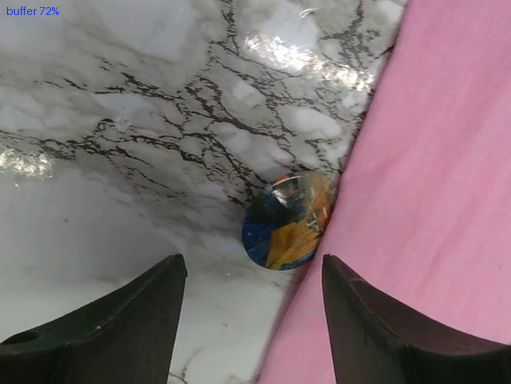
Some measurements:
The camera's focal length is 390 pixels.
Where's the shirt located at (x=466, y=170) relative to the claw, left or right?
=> right
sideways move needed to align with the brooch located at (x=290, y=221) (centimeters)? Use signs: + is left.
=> -1.5
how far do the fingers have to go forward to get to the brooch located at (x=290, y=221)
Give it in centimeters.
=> 1.4
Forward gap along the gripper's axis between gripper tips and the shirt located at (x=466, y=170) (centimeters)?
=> 4.7
